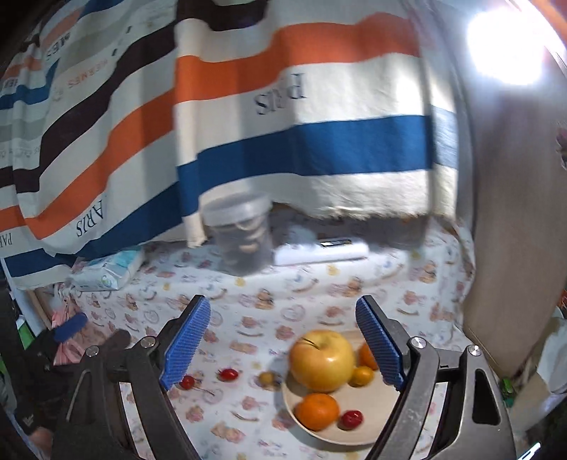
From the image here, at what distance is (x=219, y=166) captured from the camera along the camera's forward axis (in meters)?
0.322

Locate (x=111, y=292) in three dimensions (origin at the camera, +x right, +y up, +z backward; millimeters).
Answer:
(-342, -107, -323)

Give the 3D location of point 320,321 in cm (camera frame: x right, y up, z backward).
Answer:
(5.9, -13.0, -32.3)

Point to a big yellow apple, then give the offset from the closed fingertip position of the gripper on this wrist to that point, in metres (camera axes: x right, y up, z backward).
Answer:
(323,359), offset (0.045, -0.107, -0.097)

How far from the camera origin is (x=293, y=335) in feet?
1.086

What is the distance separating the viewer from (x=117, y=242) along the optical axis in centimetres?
32.5

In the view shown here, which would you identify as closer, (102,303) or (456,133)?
(456,133)

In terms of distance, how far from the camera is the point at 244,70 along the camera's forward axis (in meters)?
0.260

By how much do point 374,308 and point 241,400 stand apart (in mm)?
273

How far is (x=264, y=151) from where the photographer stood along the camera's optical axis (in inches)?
12.52

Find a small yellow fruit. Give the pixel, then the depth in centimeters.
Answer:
(361, 376), 23.2 centimeters

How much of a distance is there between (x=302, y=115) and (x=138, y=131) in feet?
0.793

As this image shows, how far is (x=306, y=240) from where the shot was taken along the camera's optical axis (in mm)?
361

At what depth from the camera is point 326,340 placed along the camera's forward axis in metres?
0.255

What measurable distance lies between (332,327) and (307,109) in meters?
0.317

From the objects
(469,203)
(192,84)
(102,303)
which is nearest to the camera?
(192,84)

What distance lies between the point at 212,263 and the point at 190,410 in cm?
25.9

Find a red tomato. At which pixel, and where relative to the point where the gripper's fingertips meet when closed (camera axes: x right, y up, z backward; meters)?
(352, 418), offset (0.078, -0.174, -0.049)

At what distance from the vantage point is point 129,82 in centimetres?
20.4

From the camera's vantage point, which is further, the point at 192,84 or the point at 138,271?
the point at 138,271
